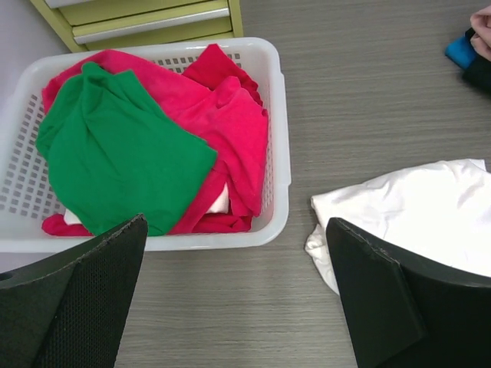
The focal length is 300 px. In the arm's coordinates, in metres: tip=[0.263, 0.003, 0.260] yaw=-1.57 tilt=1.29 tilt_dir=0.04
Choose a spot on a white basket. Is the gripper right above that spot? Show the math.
White basket: at (28, 198)
Where the gripper would land: (263, 279)
Error right in the image ≈ -0.295 m
Error up in the image ≈ 0.095 m
Image right, in the arm's axes = (cos(yaw), sin(yaw)) = (cos(-1.57), sin(-1.57)) = (0.001, -1.000)
Image up, in the arm's axes = (-sin(yaw), cos(yaw)) = (1.000, 0.001)
Move = error right × image right + error up × image up = -0.295 × (0.001, -1.000) + 0.095 × (1.000, 0.001) = (0.095, 0.295) m
Goal = tip + move = (0.263, 0.003) + (0.095, 0.295) = (0.358, 0.298) m
Length of the move = √(0.095² + 0.295²) = 0.310 m
Lined up (within 0.02 m)? 0.310 ≥ 0.02, so no
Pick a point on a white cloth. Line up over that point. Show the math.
White cloth: at (430, 208)
Where the gripper would land: (263, 279)
Error right in the image ≈ 0.204 m
Error up in the image ≈ 0.075 m
Image right, in the arm's axes = (cos(yaw), sin(yaw)) = (cos(-1.57), sin(-1.57)) = (0.001, -1.000)
Image up, in the arm's axes = (-sin(yaw), cos(yaw)) = (1.000, 0.001)
Move = error right × image right + error up × image up = 0.204 × (0.001, -1.000) + 0.075 × (1.000, 0.001) = (0.075, -0.204) m
Goal = tip + move = (0.263, 0.003) + (0.075, -0.204) = (0.338, -0.201) m
Length of the move = √(0.075² + (-0.204)²) = 0.217 m
Lined up before the move (within 0.02 m)? 0.217 ≥ 0.02, so no
